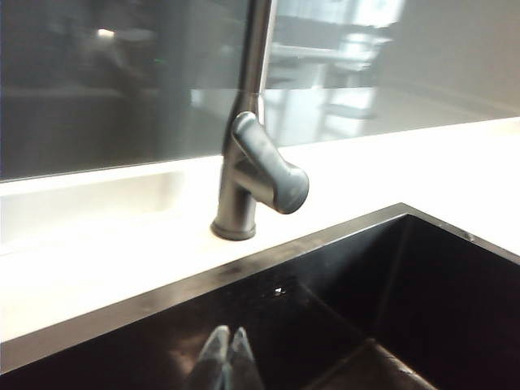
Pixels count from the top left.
The axial distance from the jaws to the lever @ (268, 166) is 19.1 centimeters.
The sideways correction needed to align the end effector with the lever @ (268, 166) is 0.9 centimeters right.
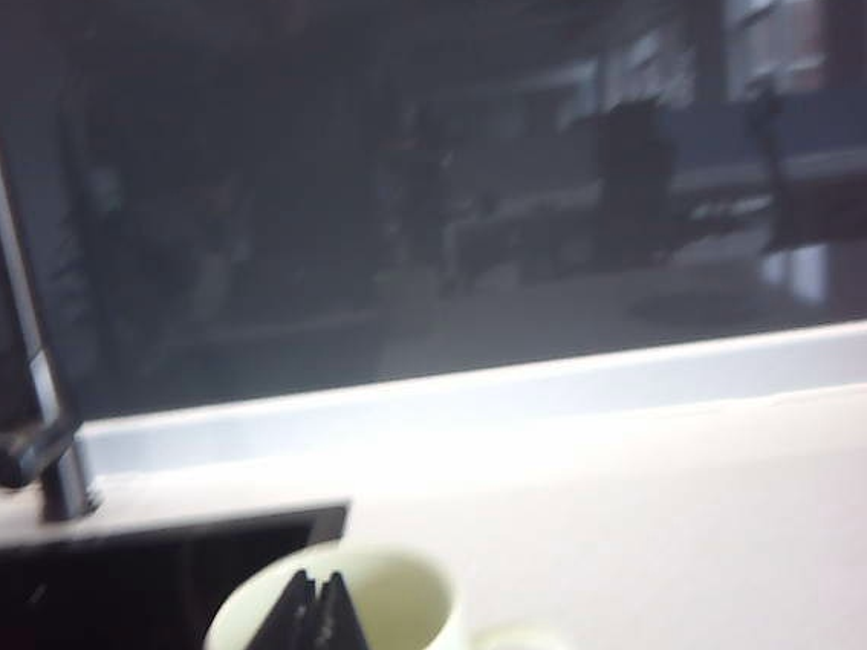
The axial distance from the jaws to the mug @ (410, 607) is 11.4 centimeters.
The sideways correction needed to align the end effector with the mug @ (410, 607) is 1.6 centimeters right.
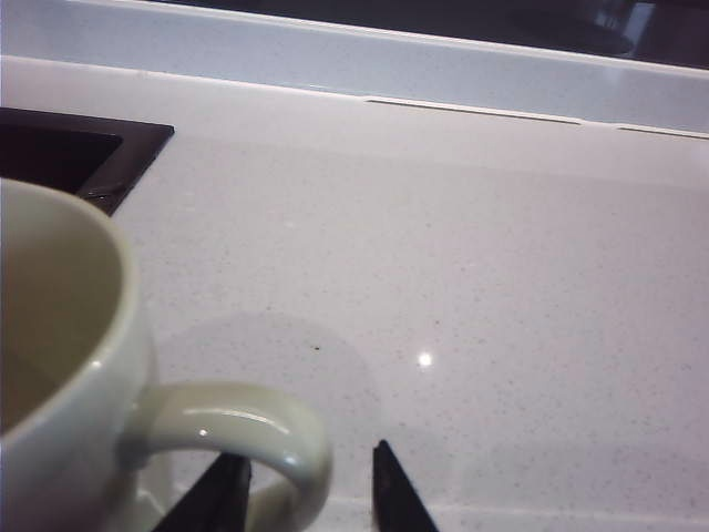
The axial distance from the jaws to the low white ledge @ (366, 69) is 38.9 centimeters.
The sideways correction needed to align the end effector with the low white ledge @ (366, 69) is 0.5 centimeters right.
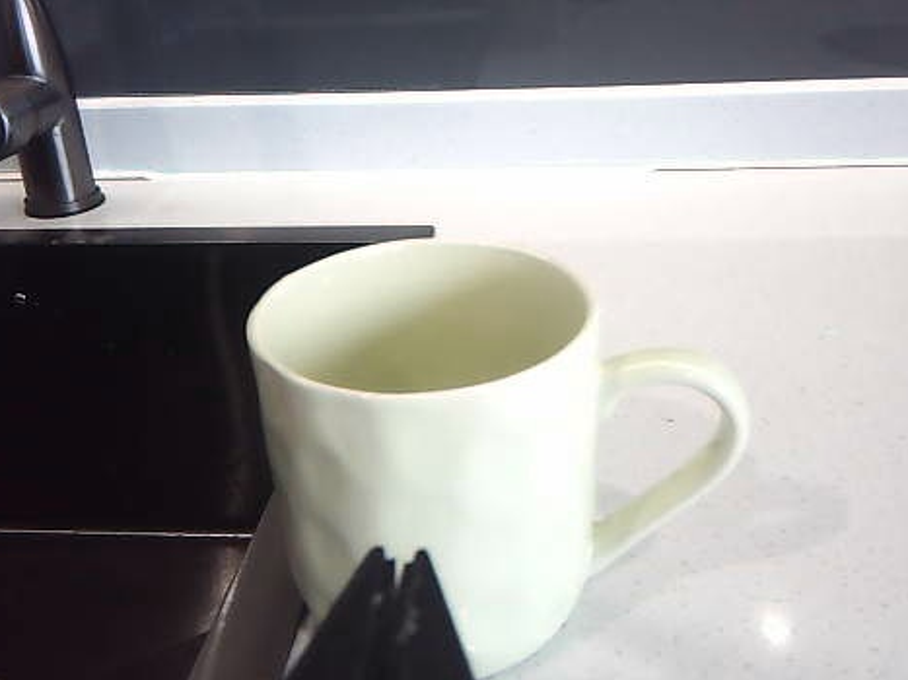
The axial distance from the jaws to the mug @ (438, 434) is 7.9 centimeters.
